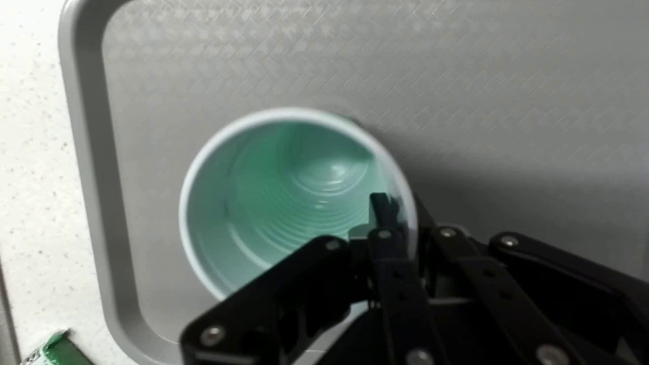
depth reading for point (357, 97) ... 9.6in
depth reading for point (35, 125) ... 10.5in
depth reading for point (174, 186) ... 10.6in
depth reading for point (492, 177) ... 9.9in
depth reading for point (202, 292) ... 11.4in
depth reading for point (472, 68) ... 9.3in
